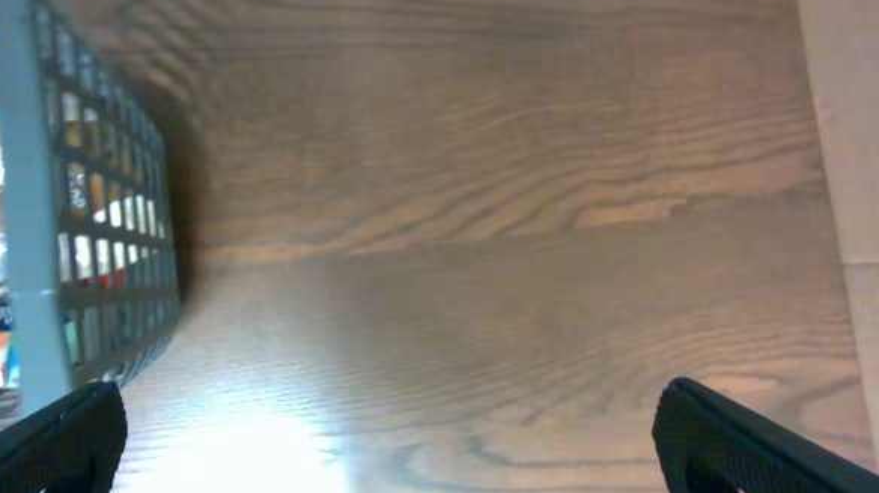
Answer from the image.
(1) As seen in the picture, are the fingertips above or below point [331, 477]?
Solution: above
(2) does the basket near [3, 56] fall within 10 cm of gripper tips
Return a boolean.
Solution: false
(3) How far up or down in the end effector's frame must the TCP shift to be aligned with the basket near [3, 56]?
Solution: 6.1 cm up
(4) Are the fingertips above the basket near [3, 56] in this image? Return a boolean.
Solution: false
